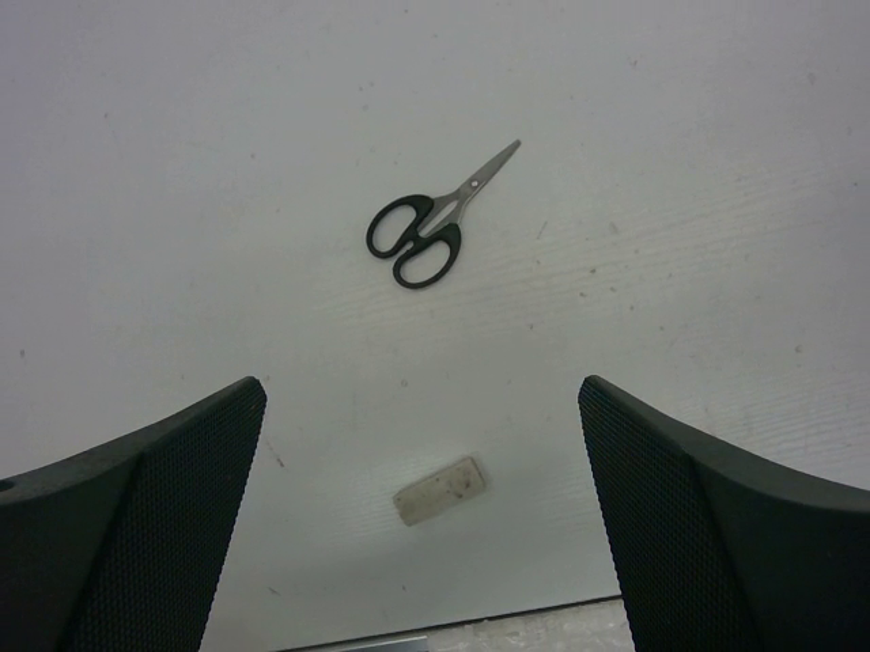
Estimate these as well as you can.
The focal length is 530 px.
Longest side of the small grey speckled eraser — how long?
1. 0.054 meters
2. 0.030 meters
1.
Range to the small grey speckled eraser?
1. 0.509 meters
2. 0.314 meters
2.
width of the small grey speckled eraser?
0.022 meters
